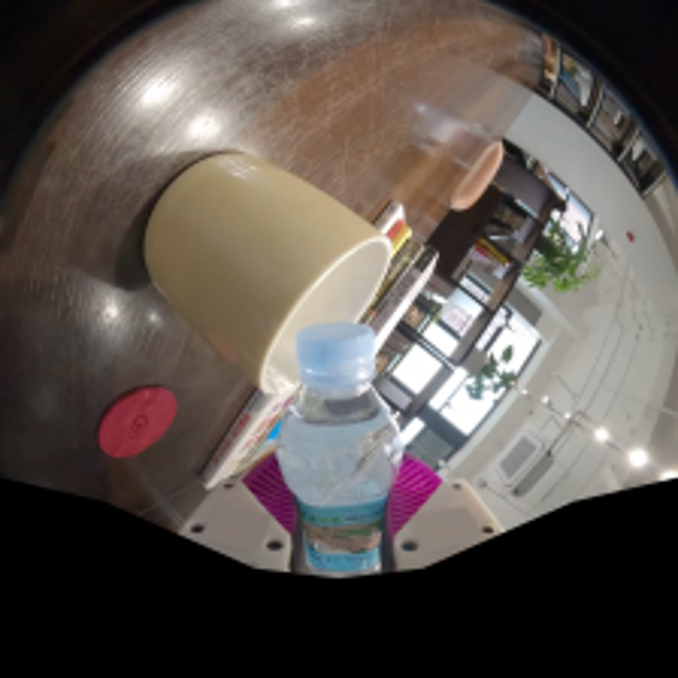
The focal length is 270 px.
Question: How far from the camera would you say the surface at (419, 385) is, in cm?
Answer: 580.2

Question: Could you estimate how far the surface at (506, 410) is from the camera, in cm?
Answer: 482.6

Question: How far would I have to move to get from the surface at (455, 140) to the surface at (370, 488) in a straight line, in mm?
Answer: 474

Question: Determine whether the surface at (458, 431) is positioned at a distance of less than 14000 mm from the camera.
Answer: Yes

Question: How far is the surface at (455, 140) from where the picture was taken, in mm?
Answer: 308

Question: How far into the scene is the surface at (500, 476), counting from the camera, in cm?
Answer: 275.1

